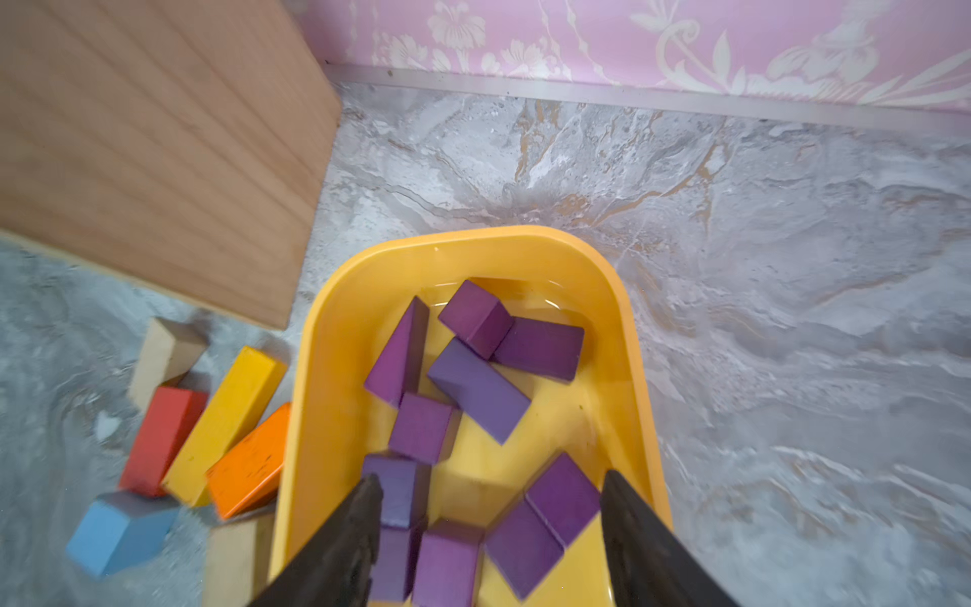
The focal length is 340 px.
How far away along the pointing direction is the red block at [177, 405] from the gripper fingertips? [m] 0.109
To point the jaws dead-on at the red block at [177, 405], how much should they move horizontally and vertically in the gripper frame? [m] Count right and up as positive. -0.208, -0.074
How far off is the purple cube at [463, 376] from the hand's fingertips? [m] 0.112
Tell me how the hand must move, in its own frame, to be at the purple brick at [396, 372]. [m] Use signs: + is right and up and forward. -0.053, -0.037, 0.097
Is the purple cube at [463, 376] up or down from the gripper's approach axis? down
